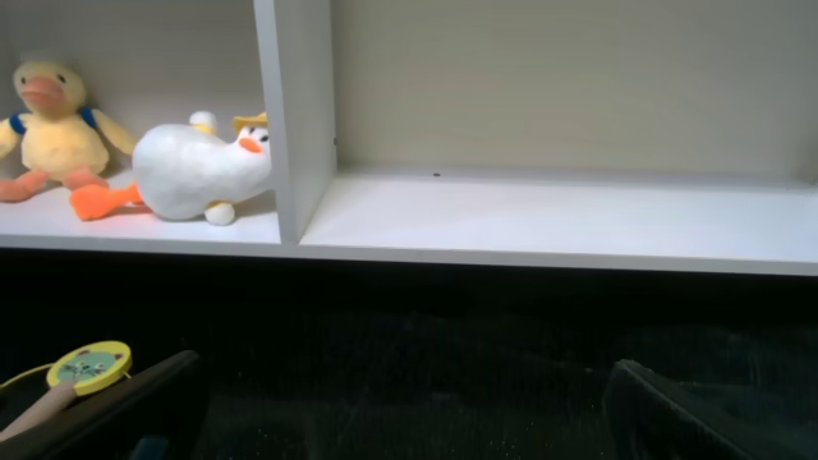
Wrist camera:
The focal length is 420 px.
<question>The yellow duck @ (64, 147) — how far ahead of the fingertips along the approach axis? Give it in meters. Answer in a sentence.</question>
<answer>The along-axis distance from the fingertips to the yellow duck @ (64, 147) works out to 0.289 m.</answer>
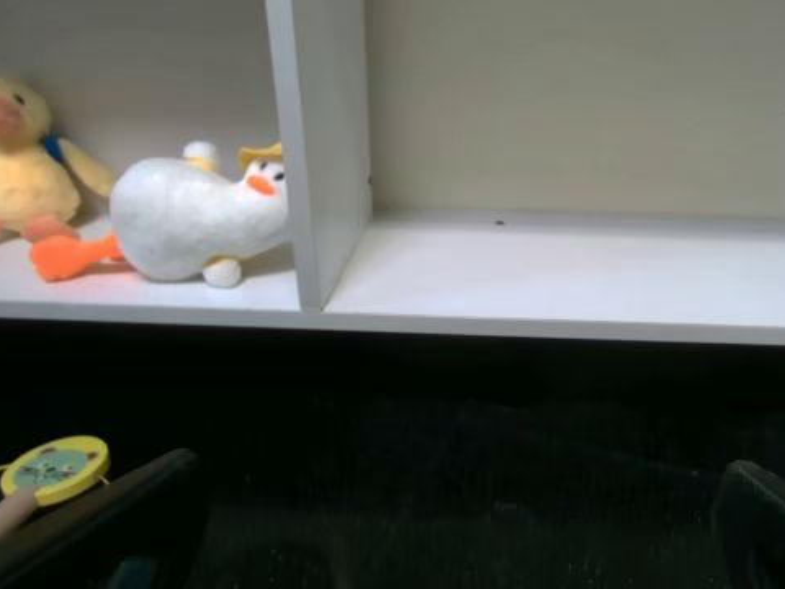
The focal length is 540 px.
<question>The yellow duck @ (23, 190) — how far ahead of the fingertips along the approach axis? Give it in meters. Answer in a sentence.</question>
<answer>The along-axis distance from the fingertips to the yellow duck @ (23, 190) works out to 0.288 m.</answer>
